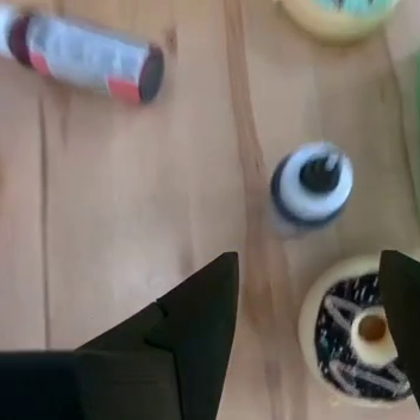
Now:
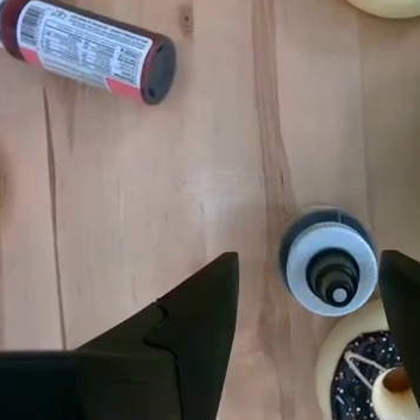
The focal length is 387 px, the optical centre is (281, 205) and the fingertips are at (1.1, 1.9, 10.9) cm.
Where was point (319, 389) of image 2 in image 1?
[304, 338]
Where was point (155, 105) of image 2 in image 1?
[145, 107]
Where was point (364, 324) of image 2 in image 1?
[339, 274]
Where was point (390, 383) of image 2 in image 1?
[368, 330]
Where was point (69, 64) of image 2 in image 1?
[74, 69]
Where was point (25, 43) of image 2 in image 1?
[36, 51]
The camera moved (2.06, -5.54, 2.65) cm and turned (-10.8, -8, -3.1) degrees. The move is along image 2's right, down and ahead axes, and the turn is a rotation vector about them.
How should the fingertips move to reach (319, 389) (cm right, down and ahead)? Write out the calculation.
Match in image 1: (304, 338)
Lens distortion: small
Without the rotation = (304, 338) rotated by (10.8, 8, 3.1) degrees = (352, 264)
Parallax in y = 264 - 389 = -125 px
Pixels from centre = 264 - 205 = 59 px
Depth = (focal length * move down - pixels from centre * move ahead) / parallax = (387 * (-5.54) - 59 * 2.65) / (-125) = (-2143.98 - 156.35) / (-125) = -2300.33 / (-125) = 18.4 cm
Right of the camera = (x - centre x) * depth / focal length = (319 - 281) * 18.4 / 387 = 1.8 cm
Down from the camera = (y - centre y) * depth / focal length = (389 - 205) * 18.4 / 387 = 8.7 cm
Offset = (right, down, depth) - fingertips = (1.8, 8.7, 18.4) - (1.1, 1.9, 10.9) = (0.7, 6.8, 7.5) cm
Between the fingers? no
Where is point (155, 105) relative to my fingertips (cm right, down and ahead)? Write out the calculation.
Match in image 1: (145, 107)
Lens distortion: small
Without the rotation = (145, 107) rotated by (10.8, 8, 3.1) degrees = (204, 24)
Parallax in y = 24 - 105 = -81 px
Pixels from centre = 24 - 205 = -181 px
Depth = (focal length * move down - pixels from centre * move ahead) / parallax = (387 * (-5.54) - (-181) * 2.65) / (-81) = (-2143.98 - (-479.65)) / (-81) = -1664.33 / (-81) = 20.5 cm
Right of the camera = (x - centre x) * depth / focal length = (155 - 281) * 20.5 / 387 = -6.7 cm
Down from the camera = (y - centre y) * depth / focal length = (105 - 205) * 20.5 / 387 = -5.3 cm
Offset = (right, down, depth) - fingertips = (-6.7, -5.3, 20.5) - (1.1, 1.9, 10.9) = (-7.8, -7.2, 9.6) cm
Between the fingers? no
